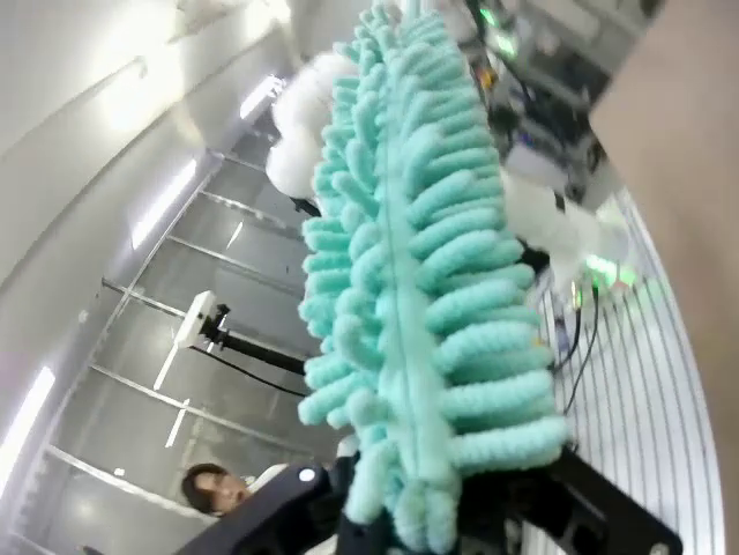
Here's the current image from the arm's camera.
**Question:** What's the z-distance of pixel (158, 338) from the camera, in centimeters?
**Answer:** 259.0 centimeters

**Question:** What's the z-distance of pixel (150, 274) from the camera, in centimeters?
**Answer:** 279.2 centimeters

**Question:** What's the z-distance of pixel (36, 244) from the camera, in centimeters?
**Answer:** 167.3 centimeters

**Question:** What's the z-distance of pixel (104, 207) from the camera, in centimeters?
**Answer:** 214.1 centimeters

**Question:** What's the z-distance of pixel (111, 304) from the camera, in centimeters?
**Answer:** 247.2 centimeters

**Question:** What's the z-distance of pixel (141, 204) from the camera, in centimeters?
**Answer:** 251.3 centimeters

